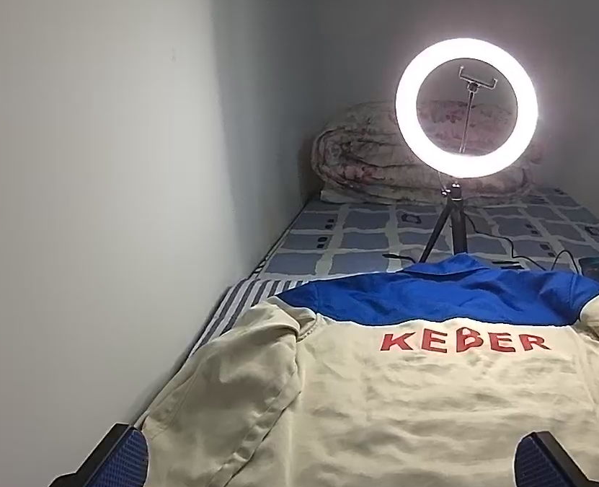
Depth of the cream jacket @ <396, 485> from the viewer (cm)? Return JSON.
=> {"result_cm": 38.8}
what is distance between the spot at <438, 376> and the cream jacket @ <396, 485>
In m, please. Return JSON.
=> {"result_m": 0.194}
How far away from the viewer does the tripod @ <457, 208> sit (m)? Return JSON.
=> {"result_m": 0.815}
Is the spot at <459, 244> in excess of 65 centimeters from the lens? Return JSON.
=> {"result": true}
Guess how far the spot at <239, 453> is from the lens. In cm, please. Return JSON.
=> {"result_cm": 43.3}
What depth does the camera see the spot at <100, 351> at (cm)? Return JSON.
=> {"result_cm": 47.5}
